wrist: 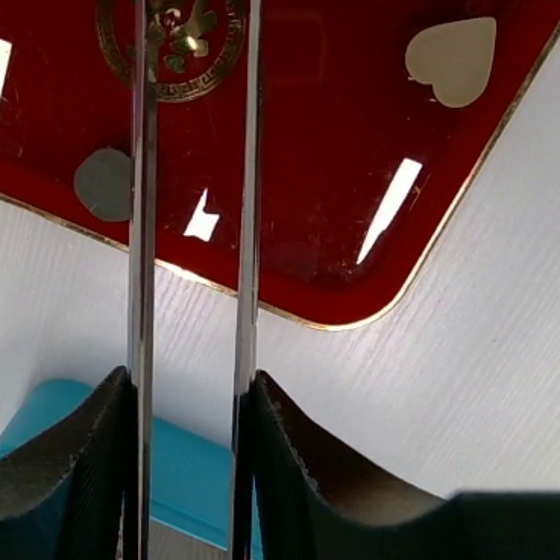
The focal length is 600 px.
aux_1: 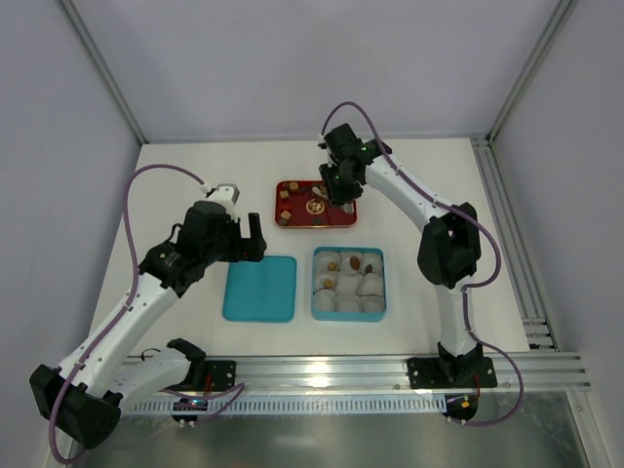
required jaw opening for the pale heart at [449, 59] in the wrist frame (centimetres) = 2.8
